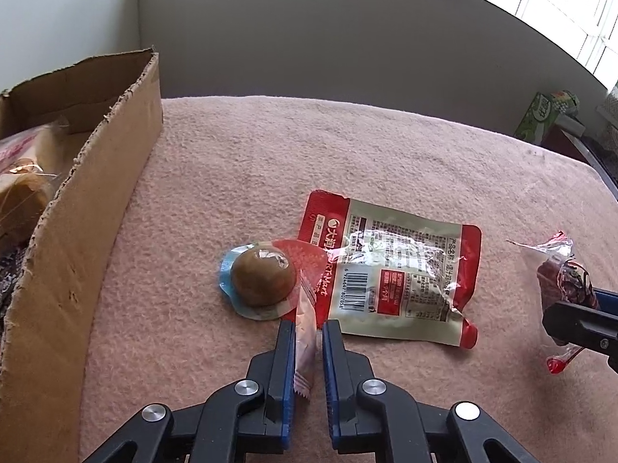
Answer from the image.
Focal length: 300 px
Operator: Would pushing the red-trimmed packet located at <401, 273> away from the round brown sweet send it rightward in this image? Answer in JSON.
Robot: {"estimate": "yes"}
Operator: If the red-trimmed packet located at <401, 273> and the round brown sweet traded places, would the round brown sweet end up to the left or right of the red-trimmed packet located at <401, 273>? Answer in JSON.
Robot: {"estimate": "right"}
